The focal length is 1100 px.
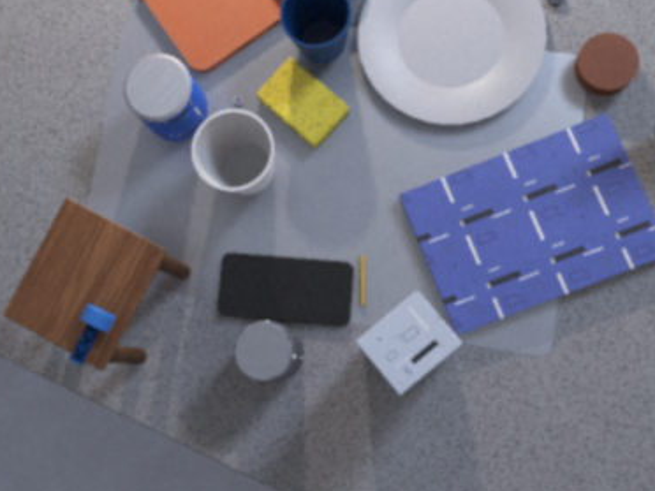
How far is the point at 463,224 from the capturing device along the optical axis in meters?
1.20

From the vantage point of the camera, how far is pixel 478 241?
119.8cm

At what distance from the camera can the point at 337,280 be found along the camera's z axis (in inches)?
47.76

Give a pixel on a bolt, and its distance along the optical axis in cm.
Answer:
(90,331), 104.2 cm

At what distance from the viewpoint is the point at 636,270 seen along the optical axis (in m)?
1.20

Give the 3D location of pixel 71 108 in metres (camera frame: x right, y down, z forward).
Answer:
(-0.300, -0.161, 1.267)

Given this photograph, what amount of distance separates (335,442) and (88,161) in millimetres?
422

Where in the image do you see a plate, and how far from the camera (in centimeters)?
(451, 36), 124.0 centimeters

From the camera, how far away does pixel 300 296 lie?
121.4cm

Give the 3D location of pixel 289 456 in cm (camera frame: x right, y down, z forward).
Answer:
(-4.2, 22.7, 120.4)

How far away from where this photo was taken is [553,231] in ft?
3.92

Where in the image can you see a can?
(166, 97)

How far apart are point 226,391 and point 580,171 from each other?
0.45 metres

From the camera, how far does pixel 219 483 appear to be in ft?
6.14

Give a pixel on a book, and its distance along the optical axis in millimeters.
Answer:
(534, 224), 1196 millimeters

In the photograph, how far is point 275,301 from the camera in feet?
3.99
